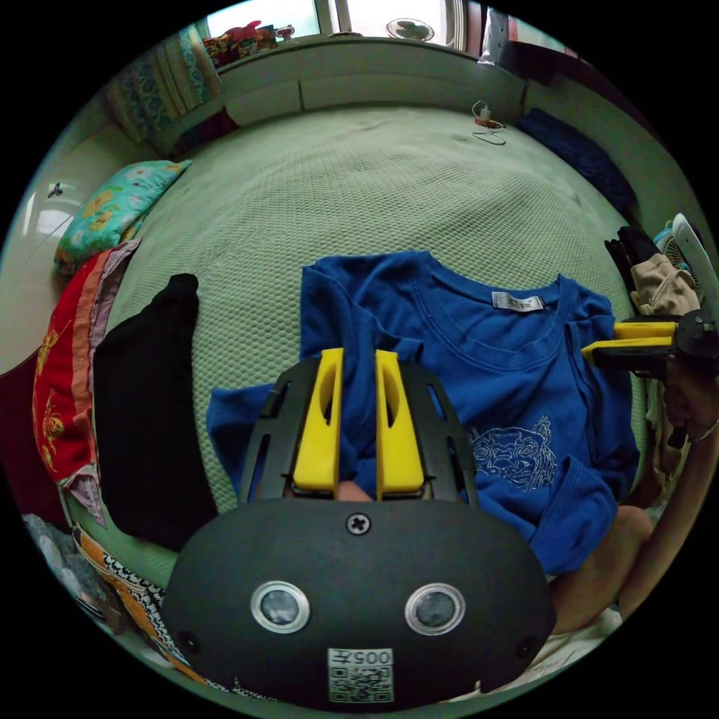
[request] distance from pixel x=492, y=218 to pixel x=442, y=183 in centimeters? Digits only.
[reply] 10.1
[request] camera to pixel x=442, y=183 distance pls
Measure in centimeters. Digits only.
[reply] 24.4
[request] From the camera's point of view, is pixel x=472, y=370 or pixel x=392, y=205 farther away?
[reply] pixel x=392, y=205
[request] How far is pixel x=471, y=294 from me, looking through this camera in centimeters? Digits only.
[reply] 18.8
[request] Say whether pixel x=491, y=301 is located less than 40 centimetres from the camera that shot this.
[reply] yep
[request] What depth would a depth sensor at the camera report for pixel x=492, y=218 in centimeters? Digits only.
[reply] 21.9
